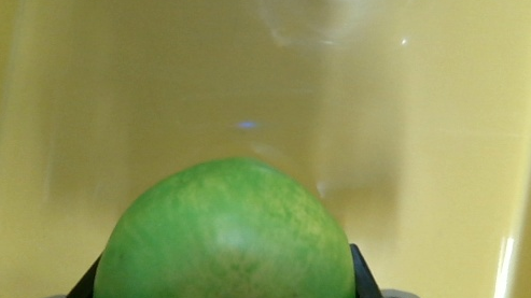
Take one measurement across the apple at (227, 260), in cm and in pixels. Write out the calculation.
Actual size ≈ 6.9 cm
Opposite edges: (100, 260), (351, 260)
Apparent size = 351 - 100 = 251 px
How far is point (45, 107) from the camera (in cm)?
16.8
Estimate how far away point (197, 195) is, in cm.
11.1
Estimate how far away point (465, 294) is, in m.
0.166
